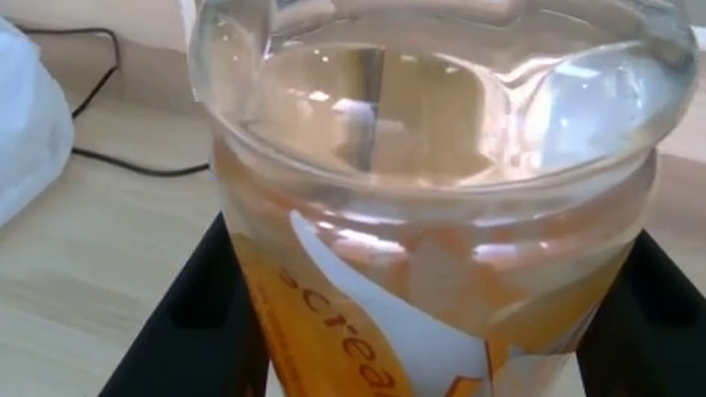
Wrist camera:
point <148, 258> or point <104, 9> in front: Point <148, 258>
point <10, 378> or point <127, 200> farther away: Point <127, 200>
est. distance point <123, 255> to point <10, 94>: 183 mm
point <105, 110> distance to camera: 583 mm
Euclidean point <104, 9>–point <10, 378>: 507 mm
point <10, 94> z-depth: 470 mm
